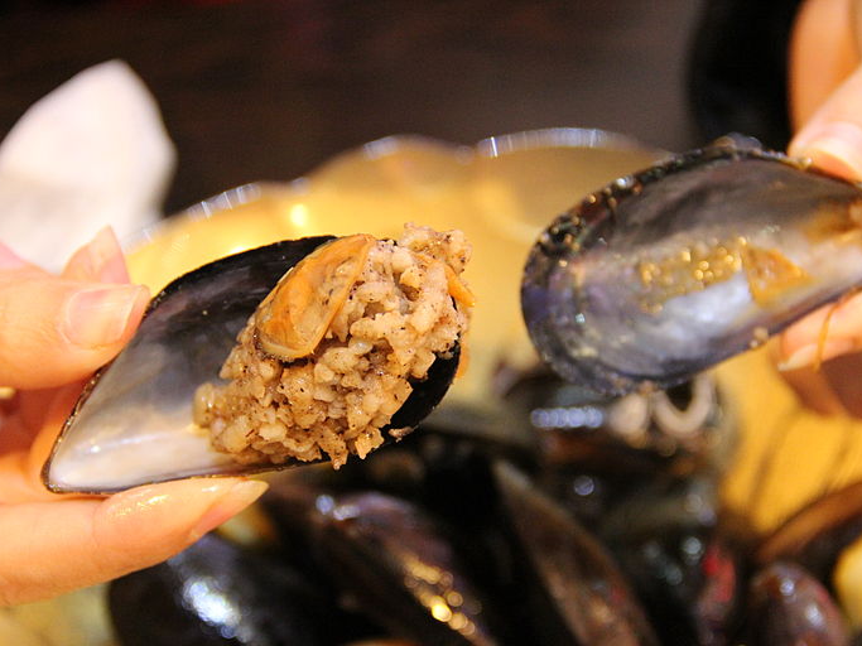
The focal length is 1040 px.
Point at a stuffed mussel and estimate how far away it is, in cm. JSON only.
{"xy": [282, 362], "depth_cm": 15.2}
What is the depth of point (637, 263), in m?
0.20
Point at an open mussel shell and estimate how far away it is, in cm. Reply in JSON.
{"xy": [171, 376], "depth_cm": 16.9}
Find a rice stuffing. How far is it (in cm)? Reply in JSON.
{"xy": [343, 358], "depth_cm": 14.8}
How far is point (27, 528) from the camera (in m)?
0.15
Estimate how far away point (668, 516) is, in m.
0.24
